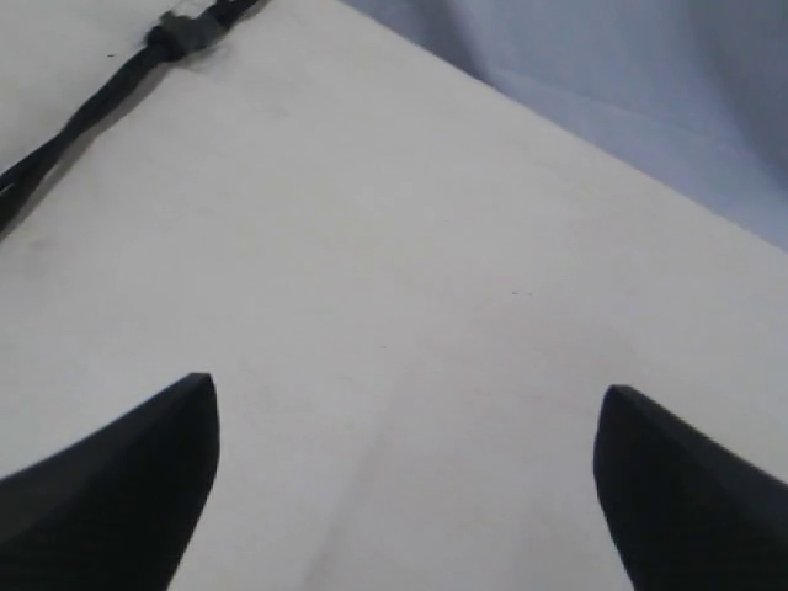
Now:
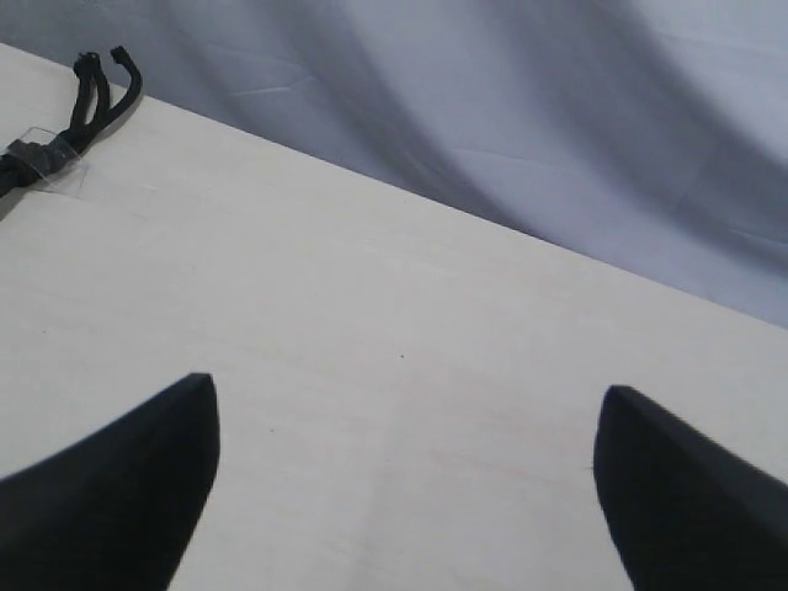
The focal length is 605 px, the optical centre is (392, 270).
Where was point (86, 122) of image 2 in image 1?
[233, 0]
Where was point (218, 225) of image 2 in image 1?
[353, 130]
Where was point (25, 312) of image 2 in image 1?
[169, 193]
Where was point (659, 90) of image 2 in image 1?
out of view
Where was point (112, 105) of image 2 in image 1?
out of view
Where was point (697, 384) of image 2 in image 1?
out of view
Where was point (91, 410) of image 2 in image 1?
[227, 301]
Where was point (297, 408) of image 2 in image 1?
[415, 332]
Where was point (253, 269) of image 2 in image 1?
[383, 182]
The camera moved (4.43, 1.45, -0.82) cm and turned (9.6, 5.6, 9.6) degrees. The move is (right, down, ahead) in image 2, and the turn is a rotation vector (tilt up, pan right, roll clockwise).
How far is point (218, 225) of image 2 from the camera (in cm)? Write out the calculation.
In image 1: (353, 130)
Lens distortion: small
With the camera's turn undone = (353, 130) rotated by (-9.6, -5.6, -9.6) degrees = (281, 246)
Parallax in x = 281 − 218 = 63 px
Pixels from centre = 281 − 392 = -111 px
Depth = (focal length × move right − pixels from centre × move ahead) ÷ parallax = (605 × 4.43 − (-111) × (-0.82)) ÷ 63 = (2680.15 − 91.02) ÷ 63 = 2589.13 ÷ 63 = 41.1 cm
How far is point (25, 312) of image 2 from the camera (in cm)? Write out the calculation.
In image 1: (169, 193)
Lens distortion: small
With the camera's turn undone = (169, 193) rotated by (-9.6, -5.6, -9.6) degrees = (98, 338)
Parallax in x = 98 − 25 = 73 px
Pixels from centre = 98 − 392 = -294 px
Depth = (focal length × move right − pixels from centre × move ahead) ÷ parallax = (605 × 4.43 − (-294) × (-0.82)) ÷ 73 = (2680.15 − 241.08) ÷ 73 = 2439.07 ÷ 73 = 33.4 cm
